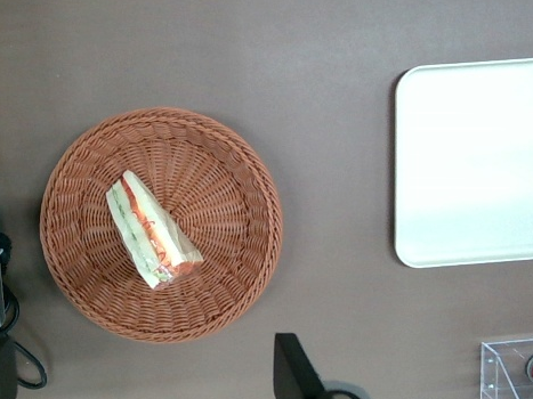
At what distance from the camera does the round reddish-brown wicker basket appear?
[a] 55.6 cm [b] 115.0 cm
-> [a] 55.6 cm
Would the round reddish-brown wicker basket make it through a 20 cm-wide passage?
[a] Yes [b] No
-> [b] No
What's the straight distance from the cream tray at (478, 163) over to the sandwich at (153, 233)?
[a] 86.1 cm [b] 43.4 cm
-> [b] 43.4 cm
